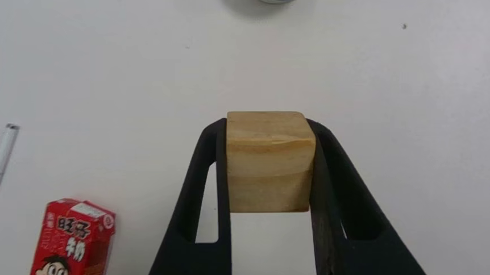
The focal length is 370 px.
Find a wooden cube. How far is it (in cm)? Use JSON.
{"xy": [269, 139], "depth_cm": 10.4}
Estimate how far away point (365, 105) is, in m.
0.276
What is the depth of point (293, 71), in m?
0.288
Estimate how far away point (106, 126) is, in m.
0.319
